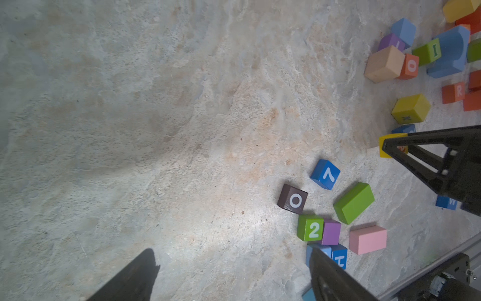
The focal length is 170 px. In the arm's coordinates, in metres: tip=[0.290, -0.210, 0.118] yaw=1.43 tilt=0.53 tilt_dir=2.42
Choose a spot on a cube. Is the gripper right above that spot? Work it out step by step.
Cube: pixel (386, 61)
Going straight down, the gripper lands at: (206, 201)
Error right in the picture ≈ 0.239 m
Error up in the picture ≈ 0.166 m
Picture right, in the arm's axes = (cos(yaw), sin(yaw)) = (cos(1.43), sin(1.43)) = (0.140, 0.990)
Picture up, in the arm's axes = (-sin(yaw), cos(yaw)) = (-0.990, 0.140)
Move = error right · picture right + error up · picture up = 0.239 · (0.140, 0.990) + 0.166 · (-0.990, 0.140) = (-0.131, 0.260) m
Goal = tip + move = (0.290, -0.210) + (-0.131, 0.260) = (0.159, 0.050) m
Distance to move = √((-0.131)² + 0.260²) = 0.291 m
Lined up (within 0.02 m)? 0.291 ≥ 0.02, so no
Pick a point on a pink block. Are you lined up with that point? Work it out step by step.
Pink block: pixel (368, 239)
Going straight down, the gripper lands at: (206, 201)
Error right in the picture ≈ 0.245 m
Error up in the picture ≈ -0.073 m
Picture right, in the arm's axes = (cos(yaw), sin(yaw)) = (cos(1.43), sin(1.43)) = (0.140, 0.990)
Picture up, in the arm's axes = (-sin(yaw), cos(yaw)) = (-0.990, 0.140)
Move = error right · picture right + error up · picture up = 0.245 · (0.140, 0.990) + (-0.073) · (-0.990, 0.140) = (0.107, 0.232) m
Goal = tip + move = (0.290, -0.210) + (0.107, 0.232) = (0.397, 0.022) m
Distance to move = √(0.107² + 0.232²) = 0.255 m
Lined up (within 0.02 m)? 0.255 ≥ 0.02, so no
